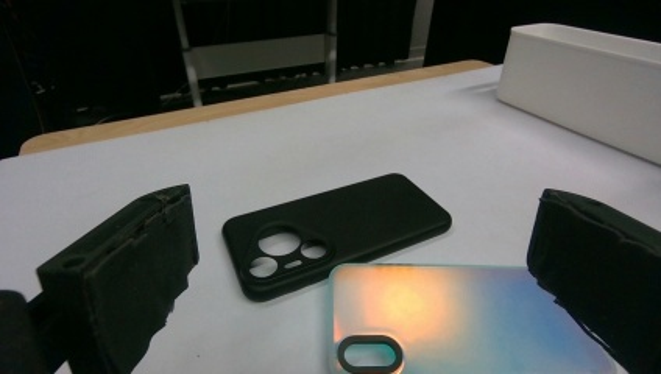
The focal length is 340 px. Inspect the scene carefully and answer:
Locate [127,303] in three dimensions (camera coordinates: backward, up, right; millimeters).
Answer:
(-65, -22, -40)

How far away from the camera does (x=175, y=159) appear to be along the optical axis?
0.337 meters

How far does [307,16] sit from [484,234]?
193.2 cm

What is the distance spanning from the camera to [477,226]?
269 millimetres

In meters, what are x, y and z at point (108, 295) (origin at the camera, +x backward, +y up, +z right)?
(-0.061, -0.019, -0.040)

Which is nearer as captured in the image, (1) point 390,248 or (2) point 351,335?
(2) point 351,335

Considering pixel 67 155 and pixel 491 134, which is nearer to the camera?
pixel 67 155

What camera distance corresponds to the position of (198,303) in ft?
0.674

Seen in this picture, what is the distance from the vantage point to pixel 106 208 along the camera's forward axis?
0.900 feet

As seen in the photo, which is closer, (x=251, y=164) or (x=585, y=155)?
(x=251, y=164)

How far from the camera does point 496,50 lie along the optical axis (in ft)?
4.036

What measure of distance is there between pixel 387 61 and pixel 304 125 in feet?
8.195

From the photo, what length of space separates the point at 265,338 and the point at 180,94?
1927 millimetres

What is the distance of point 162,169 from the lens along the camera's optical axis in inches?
12.69

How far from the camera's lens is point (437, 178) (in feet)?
1.055

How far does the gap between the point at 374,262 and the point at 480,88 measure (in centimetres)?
41.6

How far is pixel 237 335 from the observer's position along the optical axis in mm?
189

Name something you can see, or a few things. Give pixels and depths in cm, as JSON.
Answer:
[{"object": "black case", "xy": [335, 229], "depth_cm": 24.6}, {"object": "iridescent case", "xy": [459, 320], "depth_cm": 19.0}]
